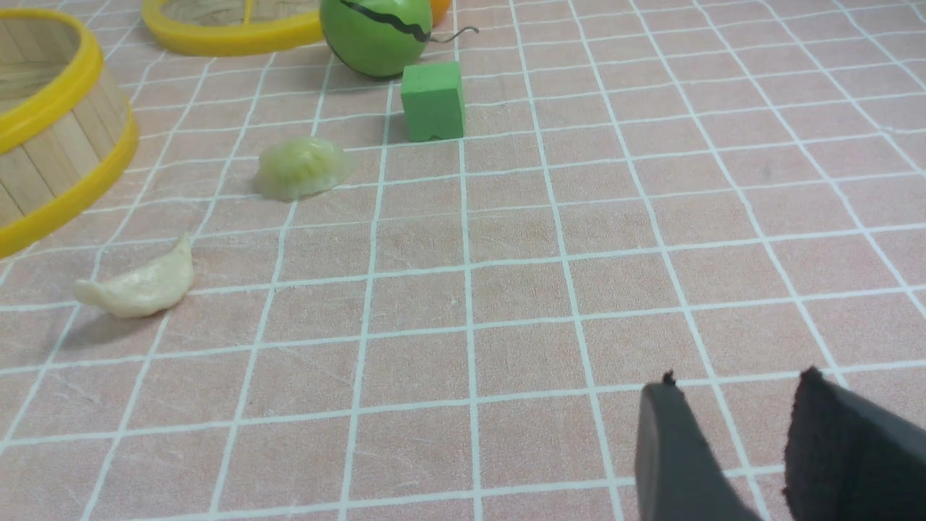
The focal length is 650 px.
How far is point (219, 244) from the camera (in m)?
0.352
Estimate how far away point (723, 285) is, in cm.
29.9
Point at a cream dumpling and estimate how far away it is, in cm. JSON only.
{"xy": [141, 285], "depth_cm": 30.7}
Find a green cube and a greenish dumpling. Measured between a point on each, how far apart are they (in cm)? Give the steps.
Green cube: pixel (433, 100), depth ≈ 38.9 cm
Greenish dumpling: pixel (304, 168), depth ≈ 37.2 cm
Offset in the image plane ≈ 8.4 cm
Depth offset = 38.9 − 37.2 = 1.7 cm
Total distance = √(offset in the image plane² + depth offset²) = √(8.4² + 1.7²) = 8.6 cm
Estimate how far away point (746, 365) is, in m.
0.267
